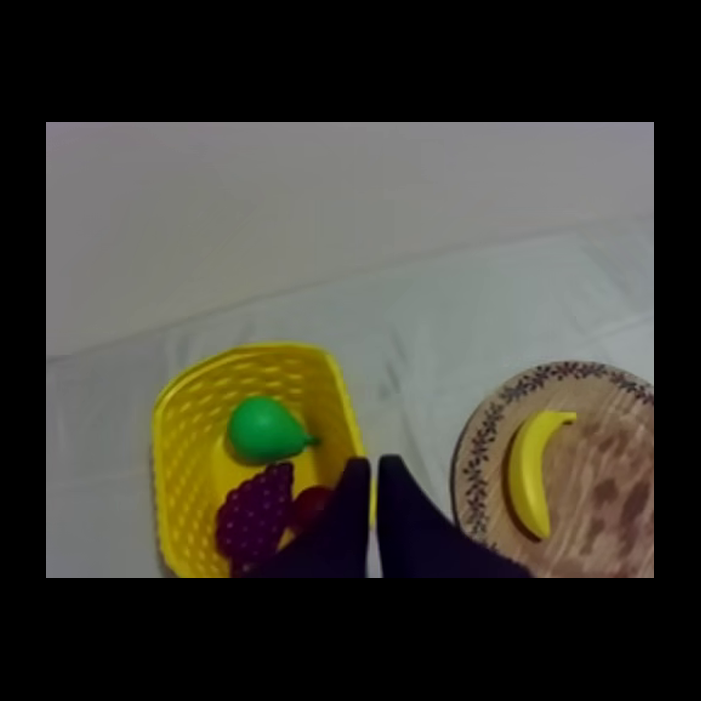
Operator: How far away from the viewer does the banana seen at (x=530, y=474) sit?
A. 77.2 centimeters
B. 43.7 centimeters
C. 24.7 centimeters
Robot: B
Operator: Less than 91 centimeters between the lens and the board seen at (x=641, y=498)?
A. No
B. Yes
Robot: B
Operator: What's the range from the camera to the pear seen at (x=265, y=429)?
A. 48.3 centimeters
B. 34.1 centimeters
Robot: A
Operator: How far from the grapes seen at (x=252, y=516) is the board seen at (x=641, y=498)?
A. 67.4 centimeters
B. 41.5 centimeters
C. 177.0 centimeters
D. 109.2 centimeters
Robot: B
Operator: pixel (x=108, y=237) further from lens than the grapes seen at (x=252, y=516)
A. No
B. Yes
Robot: B
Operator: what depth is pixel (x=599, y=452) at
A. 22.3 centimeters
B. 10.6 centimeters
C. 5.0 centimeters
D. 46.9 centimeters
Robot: D
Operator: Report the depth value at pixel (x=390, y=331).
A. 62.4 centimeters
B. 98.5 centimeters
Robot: A
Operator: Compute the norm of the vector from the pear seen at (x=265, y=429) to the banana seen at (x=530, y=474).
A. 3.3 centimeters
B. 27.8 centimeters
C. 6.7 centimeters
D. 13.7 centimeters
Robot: B
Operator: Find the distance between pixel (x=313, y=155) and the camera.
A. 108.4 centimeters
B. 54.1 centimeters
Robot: B
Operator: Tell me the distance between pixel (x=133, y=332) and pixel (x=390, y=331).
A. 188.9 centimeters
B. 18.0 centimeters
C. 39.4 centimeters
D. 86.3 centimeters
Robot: C
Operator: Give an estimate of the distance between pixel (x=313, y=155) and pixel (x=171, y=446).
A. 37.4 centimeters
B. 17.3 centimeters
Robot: A
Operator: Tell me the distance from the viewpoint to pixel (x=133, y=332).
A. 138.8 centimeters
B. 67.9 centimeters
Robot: B
